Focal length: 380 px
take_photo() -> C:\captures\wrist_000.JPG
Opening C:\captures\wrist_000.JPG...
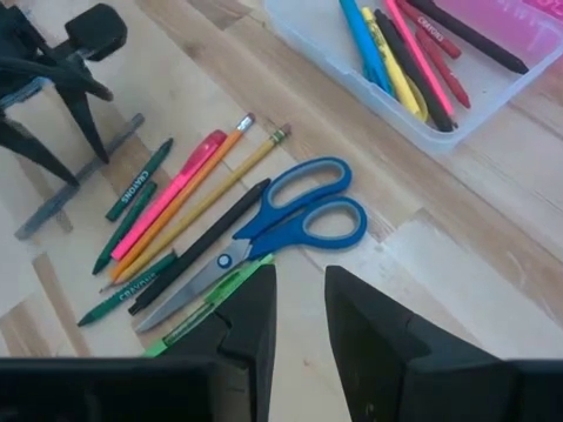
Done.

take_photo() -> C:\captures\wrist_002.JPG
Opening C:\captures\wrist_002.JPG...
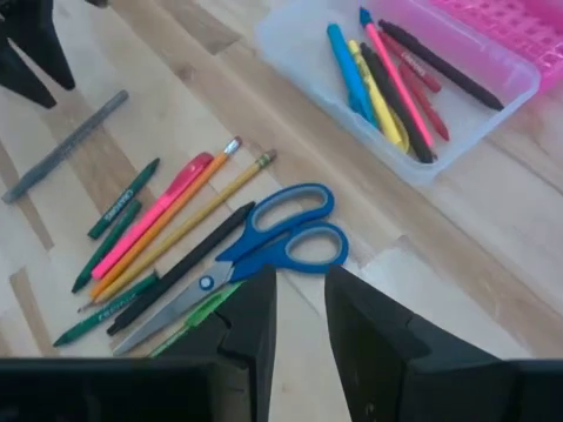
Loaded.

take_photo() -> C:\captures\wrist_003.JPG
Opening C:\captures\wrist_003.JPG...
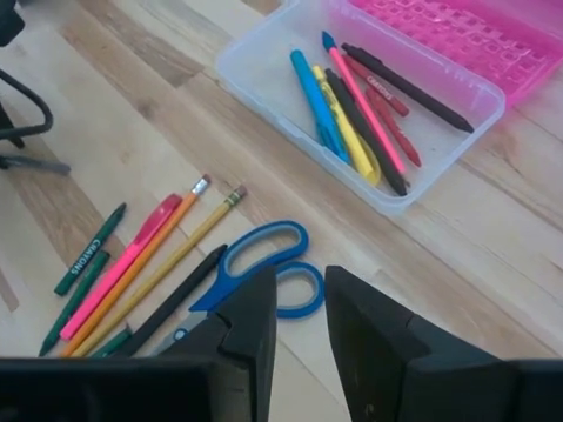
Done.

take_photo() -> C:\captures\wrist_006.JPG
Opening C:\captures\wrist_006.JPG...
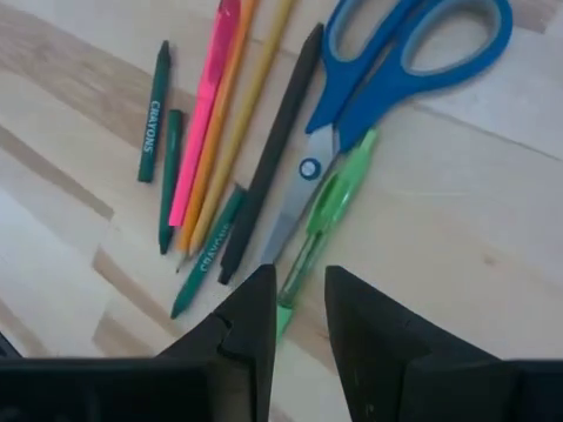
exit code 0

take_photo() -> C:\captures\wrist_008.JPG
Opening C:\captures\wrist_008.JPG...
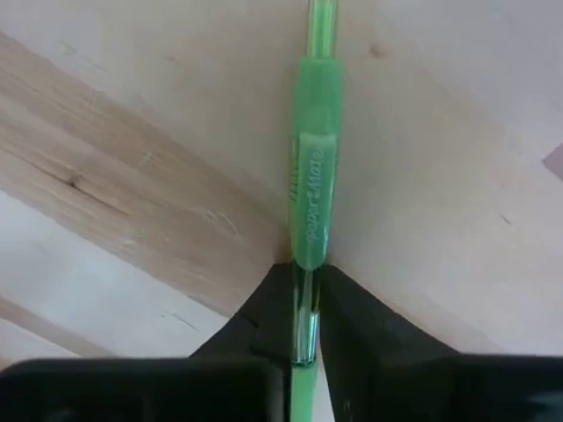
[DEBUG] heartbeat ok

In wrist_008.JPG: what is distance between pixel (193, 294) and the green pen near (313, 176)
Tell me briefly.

distance from pixel (193, 294) to the green pen near (313, 176) is roughly 5.3 cm

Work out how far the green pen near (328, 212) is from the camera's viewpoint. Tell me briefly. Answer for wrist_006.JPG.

Relative to the camera, the green pen near (328, 212) sits at a depth of 18.8 cm.

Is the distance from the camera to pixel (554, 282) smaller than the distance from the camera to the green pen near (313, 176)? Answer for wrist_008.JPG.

No.

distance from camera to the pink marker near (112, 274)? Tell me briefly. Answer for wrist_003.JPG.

The camera sees the pink marker near (112, 274) at a depth of 28.6 cm.

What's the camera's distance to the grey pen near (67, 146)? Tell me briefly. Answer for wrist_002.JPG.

The grey pen near (67, 146) has a depth from the camera of 35.3 cm.

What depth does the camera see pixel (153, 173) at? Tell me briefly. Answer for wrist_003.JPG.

In camera coordinates, pixel (153, 173) has a depth of 33.6 cm.

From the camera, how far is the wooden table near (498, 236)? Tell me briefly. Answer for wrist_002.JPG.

Measured from the camera, the wooden table near (498, 236) is 28.6 cm away.

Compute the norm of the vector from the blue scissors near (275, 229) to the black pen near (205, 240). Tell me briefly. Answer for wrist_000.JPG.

Between the blue scissors near (275, 229) and the black pen near (205, 240), the distance is 5.5 cm.

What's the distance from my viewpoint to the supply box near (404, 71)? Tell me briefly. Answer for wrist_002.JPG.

The z-distance from the camera to the supply box near (404, 71) is 35.0 cm.

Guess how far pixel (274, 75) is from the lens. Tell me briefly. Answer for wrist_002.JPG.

In camera coordinates, pixel (274, 75) has a depth of 37.3 cm.

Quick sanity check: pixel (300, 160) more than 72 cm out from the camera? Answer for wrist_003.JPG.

No.

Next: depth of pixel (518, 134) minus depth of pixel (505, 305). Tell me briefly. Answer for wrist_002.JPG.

The depth of pixel (518, 134) exceeds that of pixel (505, 305) by 6.0 cm.

